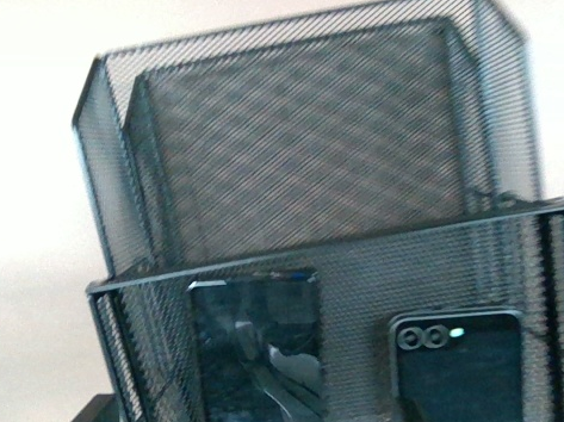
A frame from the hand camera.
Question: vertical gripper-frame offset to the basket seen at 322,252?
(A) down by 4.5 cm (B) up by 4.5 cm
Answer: B

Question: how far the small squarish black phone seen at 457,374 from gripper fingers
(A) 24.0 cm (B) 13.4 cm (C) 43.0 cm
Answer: B

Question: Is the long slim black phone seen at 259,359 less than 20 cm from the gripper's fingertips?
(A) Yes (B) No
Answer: A

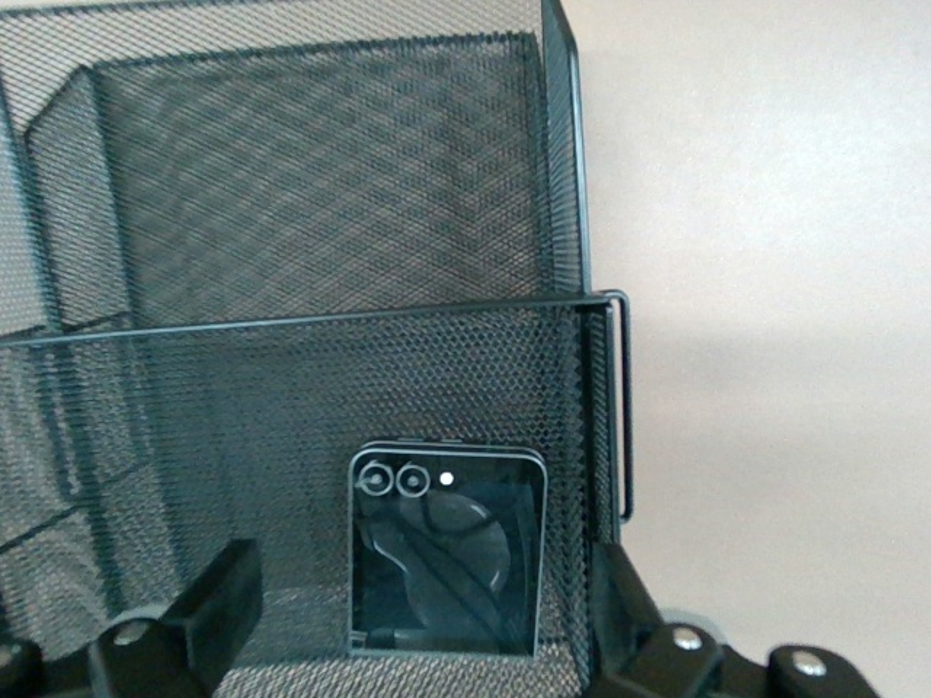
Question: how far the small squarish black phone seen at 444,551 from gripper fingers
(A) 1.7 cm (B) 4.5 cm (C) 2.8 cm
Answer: B

